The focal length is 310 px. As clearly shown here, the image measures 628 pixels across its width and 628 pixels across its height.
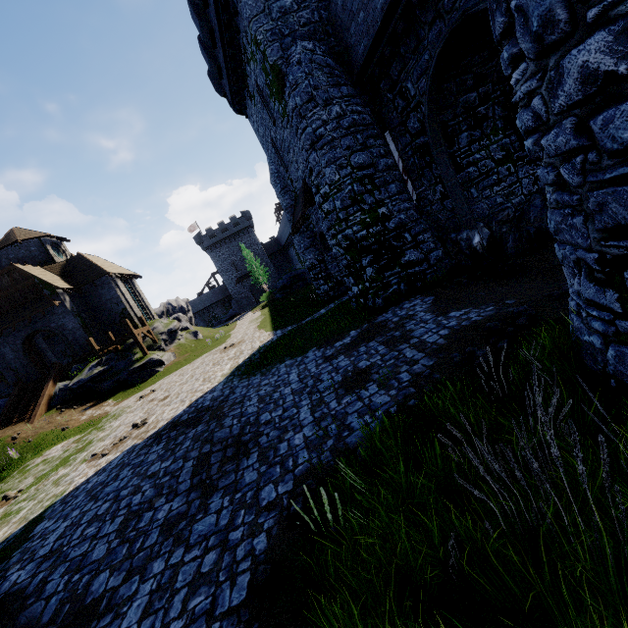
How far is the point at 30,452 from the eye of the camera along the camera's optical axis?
16.9m

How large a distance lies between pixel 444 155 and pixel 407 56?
3.30 meters

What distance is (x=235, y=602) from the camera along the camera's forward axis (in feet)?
11.0

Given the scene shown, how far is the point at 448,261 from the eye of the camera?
1309 centimetres

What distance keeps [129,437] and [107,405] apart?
39.7 feet

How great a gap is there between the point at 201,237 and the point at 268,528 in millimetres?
61891

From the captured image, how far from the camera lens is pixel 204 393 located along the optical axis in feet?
38.7

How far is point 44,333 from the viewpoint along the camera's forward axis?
33.6m

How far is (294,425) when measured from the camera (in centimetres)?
669

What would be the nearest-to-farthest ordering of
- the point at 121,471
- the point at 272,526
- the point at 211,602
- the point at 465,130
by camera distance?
the point at 211,602 < the point at 272,526 < the point at 121,471 < the point at 465,130

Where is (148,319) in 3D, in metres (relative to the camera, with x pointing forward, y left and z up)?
(33.25, 17.51, -0.57)

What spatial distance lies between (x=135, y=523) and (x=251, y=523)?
2.82 meters

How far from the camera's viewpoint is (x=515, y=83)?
11.6 feet

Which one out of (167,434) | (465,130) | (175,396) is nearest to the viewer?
(167,434)

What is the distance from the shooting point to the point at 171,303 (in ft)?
124

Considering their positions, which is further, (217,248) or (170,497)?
(217,248)

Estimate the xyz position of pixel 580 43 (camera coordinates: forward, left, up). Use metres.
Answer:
(2.55, -2.16, 2.20)

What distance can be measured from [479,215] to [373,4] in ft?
24.7

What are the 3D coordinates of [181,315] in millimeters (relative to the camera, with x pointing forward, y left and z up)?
(33969, 14384, -159)

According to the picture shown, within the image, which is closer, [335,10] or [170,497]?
[170,497]

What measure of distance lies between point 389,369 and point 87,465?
397 inches

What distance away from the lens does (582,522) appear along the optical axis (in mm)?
2334

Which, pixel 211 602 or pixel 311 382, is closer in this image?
pixel 211 602
